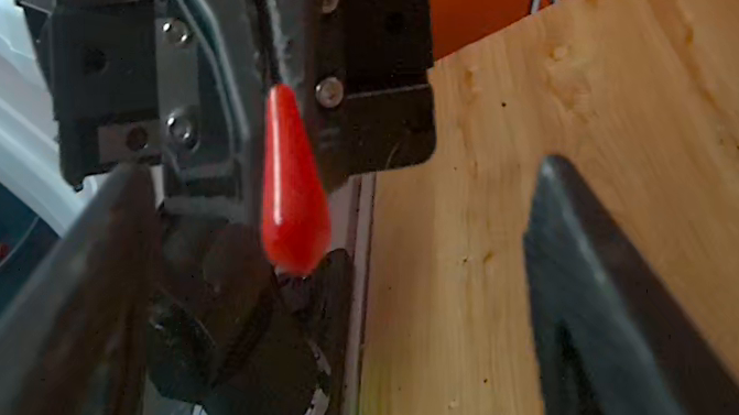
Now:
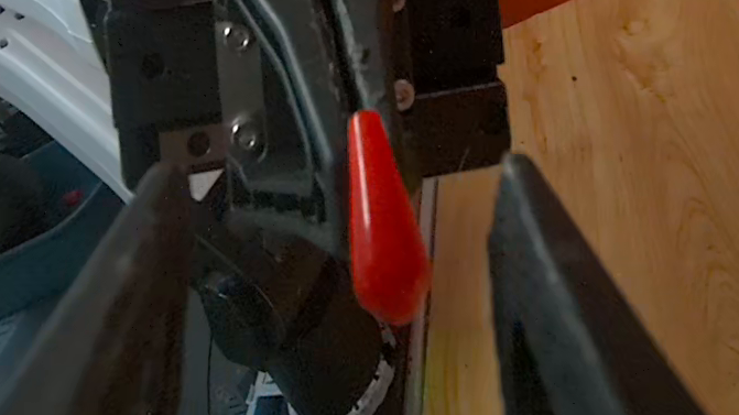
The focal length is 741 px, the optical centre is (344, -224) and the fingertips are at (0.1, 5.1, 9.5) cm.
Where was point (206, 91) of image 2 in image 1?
[145, 87]
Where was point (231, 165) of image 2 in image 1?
[167, 158]
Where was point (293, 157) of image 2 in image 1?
[220, 144]
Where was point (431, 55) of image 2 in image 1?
[362, 58]
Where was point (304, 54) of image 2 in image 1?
[232, 43]
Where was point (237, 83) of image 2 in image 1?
[174, 77]
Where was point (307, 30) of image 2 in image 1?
[238, 21]
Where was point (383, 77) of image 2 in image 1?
[305, 67]
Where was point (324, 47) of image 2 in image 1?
[252, 38]
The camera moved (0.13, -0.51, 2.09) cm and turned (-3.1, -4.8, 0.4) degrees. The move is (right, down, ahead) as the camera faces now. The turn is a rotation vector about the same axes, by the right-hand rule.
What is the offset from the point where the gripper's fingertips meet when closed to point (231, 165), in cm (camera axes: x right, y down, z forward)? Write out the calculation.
In image 1: (167, 158)
Lens distortion: small
Without the rotation = (167, 158) rotated by (3.1, 4.8, -0.4) degrees = (238, 104)
Disparity in y = 104 - 165 = -61 px
Pixels from centre = 104 - (-224) = 328 px
Depth = (focal length × move down - pixels from centre × move ahead) / disparity = (741 × (-0.51) - 328 × 2.09) / (-61) = (-377.91 - 685.52) / (-61) = -1063.43 / (-61) = 17.4 cm
Right of the camera ≈ -2.6 cm
Down from the camera ≈ 8.5 cm
From the fingertips = (right, down, depth) - fingertips = (-2.6, 8.5, 17.4) - (0.1, 5.1, 9.5) = (-2.7, 3.4, 7.9) cm
Between the fingers? no
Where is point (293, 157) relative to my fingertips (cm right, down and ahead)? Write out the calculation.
In image 1: (220, 144)
Lens distortion: small
Without the rotation = (220, 144) rotated by (3.1, 4.8, -0.4) degrees = (288, 92)
Disparity in y = 92 - 157 = -65 px
Pixels from centre = 92 - (-224) = 316 px
Depth = (focal length × move down - pixels from centre × move ahead) / disparity = (741 × (-0.51) - 316 × 2.09) / (-65) = (-377.91 - 660.44) / (-65) = -1038.35 / (-65) = 16.0 cm
Right of the camera ≈ -1.1 cm
Down from the camera ≈ 7.7 cm
From the fingertips = (right, down, depth) - fingertips = (-1.1, 7.7, 16.0) - (0.1, 5.1, 9.5) = (-1.2, 2.6, 6.5) cm
Between the fingers? no
